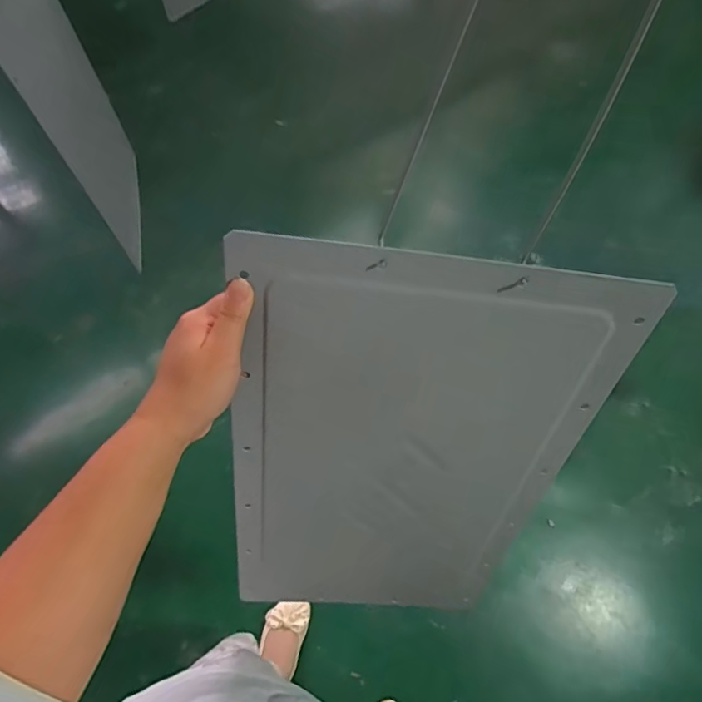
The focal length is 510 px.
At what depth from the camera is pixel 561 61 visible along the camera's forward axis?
1786 mm

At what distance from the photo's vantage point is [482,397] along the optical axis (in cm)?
45.3

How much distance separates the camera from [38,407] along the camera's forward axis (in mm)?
1828

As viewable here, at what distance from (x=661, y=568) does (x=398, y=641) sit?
0.688 m

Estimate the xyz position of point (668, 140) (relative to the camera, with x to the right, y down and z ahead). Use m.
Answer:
(1.261, -0.834, 2.039)

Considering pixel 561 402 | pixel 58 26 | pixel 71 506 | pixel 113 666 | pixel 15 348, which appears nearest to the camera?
pixel 71 506

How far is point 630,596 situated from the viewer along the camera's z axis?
1.258 m

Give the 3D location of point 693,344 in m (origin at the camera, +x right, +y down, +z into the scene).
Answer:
(0.969, -0.018, 1.453)

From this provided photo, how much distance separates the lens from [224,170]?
2350 millimetres

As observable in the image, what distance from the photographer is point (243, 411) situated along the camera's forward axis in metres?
0.447

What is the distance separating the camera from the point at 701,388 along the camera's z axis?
1.443 metres

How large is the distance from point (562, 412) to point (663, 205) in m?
1.965

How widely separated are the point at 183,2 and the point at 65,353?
1.190m

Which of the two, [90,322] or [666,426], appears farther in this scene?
[90,322]

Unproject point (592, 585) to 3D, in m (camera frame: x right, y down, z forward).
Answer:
(0.602, 0.583, 1.278)

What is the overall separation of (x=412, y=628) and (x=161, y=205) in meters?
1.860

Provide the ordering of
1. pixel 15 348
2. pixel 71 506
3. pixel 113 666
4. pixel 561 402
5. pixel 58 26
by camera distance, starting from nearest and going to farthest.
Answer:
pixel 71 506 → pixel 561 402 → pixel 58 26 → pixel 113 666 → pixel 15 348

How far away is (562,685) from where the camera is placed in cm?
121.0

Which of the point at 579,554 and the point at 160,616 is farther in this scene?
the point at 579,554

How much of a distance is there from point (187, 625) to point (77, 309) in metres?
1.133

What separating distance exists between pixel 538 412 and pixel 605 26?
1.848 m

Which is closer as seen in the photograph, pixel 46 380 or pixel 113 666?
pixel 113 666

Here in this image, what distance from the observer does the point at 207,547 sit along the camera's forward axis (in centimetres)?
122.8
